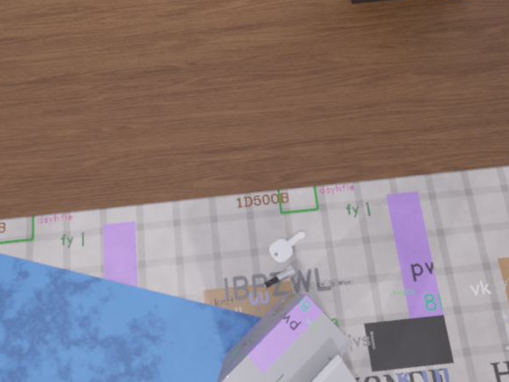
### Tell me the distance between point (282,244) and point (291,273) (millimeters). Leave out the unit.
31

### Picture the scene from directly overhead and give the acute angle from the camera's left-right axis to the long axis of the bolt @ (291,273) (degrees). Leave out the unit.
28

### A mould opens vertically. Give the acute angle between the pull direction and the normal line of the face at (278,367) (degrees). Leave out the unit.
0

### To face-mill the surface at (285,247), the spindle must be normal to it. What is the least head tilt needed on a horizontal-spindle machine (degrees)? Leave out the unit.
89

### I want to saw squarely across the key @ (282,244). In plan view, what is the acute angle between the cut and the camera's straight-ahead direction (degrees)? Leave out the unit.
36

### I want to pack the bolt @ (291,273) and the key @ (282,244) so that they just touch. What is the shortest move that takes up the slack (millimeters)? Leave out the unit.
6

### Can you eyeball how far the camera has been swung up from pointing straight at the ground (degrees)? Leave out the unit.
12

